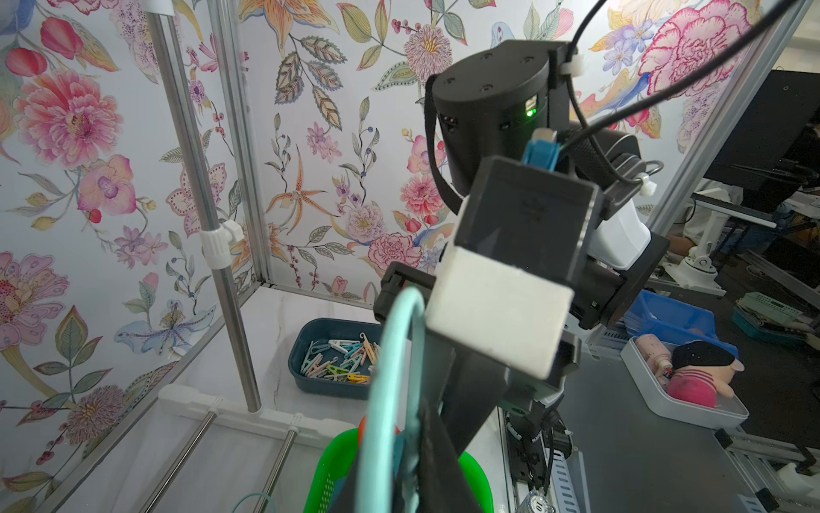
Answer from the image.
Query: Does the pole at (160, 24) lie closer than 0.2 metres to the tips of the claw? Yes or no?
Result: No
